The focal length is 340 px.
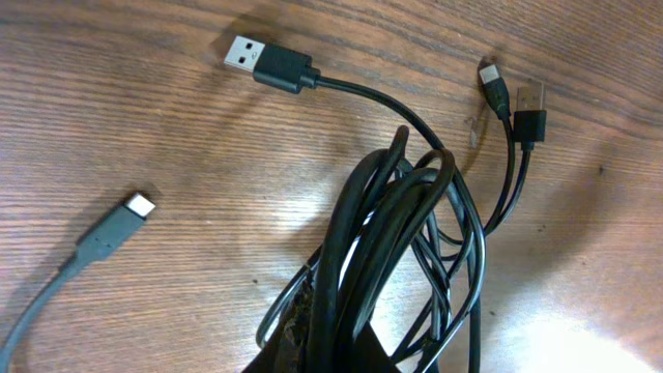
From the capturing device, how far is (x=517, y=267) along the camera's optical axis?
253mm

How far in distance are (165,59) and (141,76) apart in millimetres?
10

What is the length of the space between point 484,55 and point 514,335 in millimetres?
240

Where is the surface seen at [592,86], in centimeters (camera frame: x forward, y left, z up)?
(21.4, -16.7, 6.5)

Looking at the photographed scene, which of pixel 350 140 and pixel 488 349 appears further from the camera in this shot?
pixel 488 349

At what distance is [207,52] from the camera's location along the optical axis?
4.92 inches

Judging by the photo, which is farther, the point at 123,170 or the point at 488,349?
the point at 488,349

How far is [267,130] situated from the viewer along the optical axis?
0.472 feet

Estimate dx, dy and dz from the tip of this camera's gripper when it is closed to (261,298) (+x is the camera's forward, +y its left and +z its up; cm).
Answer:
(7.8, 3.5, -2.4)

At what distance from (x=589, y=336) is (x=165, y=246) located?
0.421 meters

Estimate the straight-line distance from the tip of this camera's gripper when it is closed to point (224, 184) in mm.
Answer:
76

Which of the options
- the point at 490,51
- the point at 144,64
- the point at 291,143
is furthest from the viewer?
the point at 490,51

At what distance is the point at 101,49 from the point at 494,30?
0.175m

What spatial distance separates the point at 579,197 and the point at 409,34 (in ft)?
0.646

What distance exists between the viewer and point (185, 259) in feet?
0.492

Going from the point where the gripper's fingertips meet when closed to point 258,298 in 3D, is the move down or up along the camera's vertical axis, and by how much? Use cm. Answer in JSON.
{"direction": "down", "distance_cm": 2.4}

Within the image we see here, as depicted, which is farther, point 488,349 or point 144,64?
point 488,349

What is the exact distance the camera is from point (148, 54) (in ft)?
0.387

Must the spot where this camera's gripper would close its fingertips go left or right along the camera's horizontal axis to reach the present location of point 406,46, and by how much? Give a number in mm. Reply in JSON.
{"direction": "right", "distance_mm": 35}

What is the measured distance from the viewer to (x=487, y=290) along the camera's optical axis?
9.78 inches

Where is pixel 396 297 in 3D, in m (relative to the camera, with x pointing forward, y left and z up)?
(0.212, -0.040, -0.070)

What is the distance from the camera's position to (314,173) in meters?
0.160

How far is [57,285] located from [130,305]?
0.093 ft

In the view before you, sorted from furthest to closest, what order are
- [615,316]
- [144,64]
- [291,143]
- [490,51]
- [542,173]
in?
1. [615,316]
2. [542,173]
3. [490,51]
4. [291,143]
5. [144,64]

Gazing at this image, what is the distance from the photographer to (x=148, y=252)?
142mm

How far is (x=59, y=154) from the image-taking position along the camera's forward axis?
11.8cm

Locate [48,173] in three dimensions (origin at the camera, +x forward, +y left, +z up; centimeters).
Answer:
(11.9, 10.1, 0.5)
